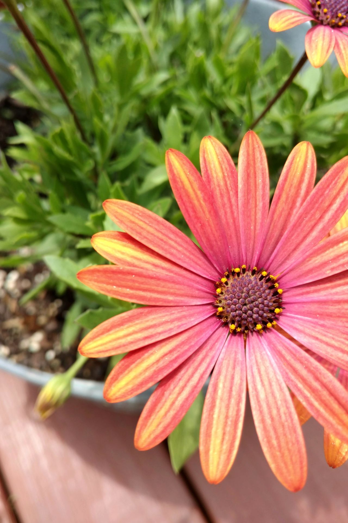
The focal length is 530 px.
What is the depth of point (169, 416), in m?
0.104
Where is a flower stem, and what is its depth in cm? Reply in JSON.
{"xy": [282, 88], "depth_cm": 14.2}
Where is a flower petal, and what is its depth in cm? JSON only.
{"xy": [274, 416], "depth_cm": 10.7}
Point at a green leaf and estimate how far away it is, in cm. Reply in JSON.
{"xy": [185, 435], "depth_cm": 15.1}
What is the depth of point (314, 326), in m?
0.120
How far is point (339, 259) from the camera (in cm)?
11.5
